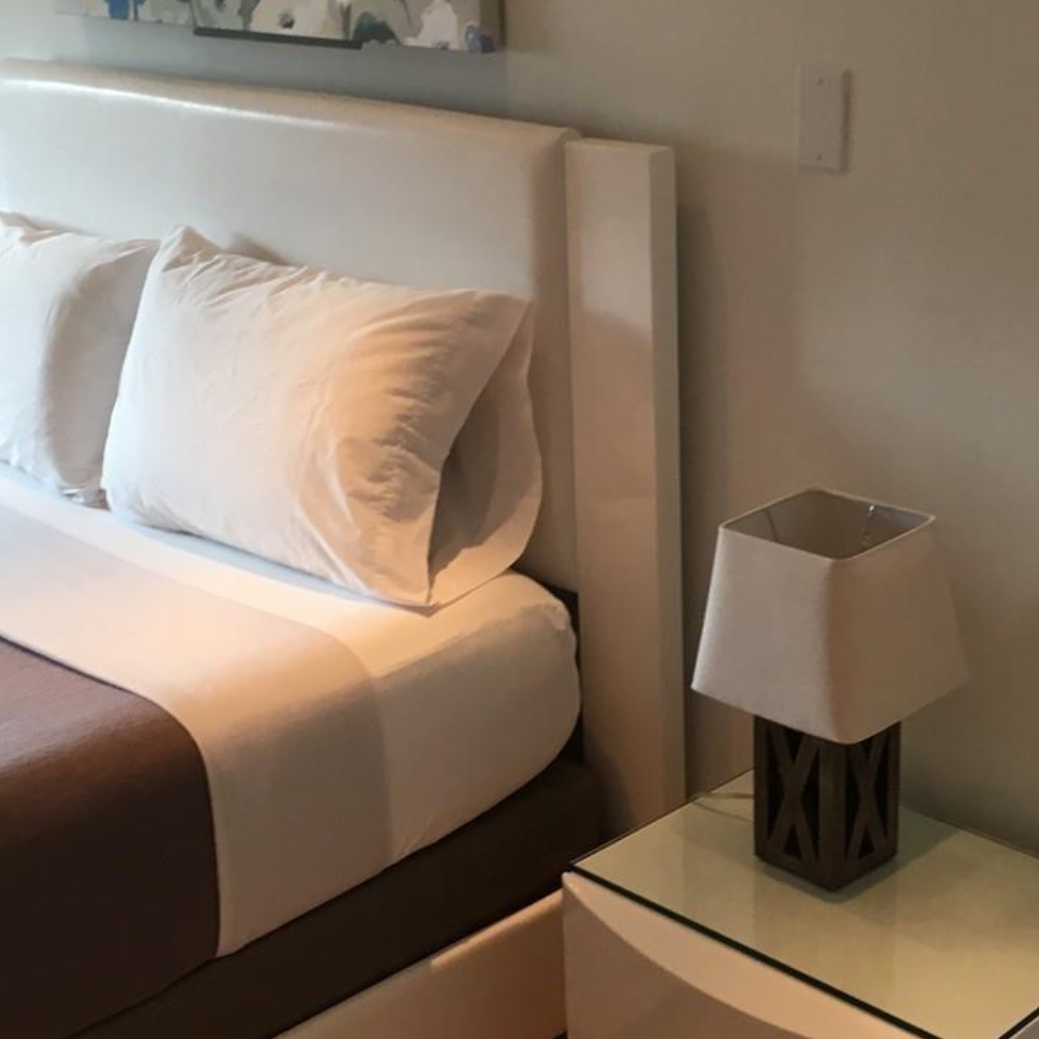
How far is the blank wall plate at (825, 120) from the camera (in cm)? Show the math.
Opposite edges: (827, 66), (822, 173)
Actual size ≈ 11.9 cm
Size in pixels = √((827 - 822)² + (173 - 66)²) = 107 px
Focal length ≈ 1940 px
Depth = focal length × actual size / size in pixels = 1940 × 11.9 / 107 = 215.8 cm
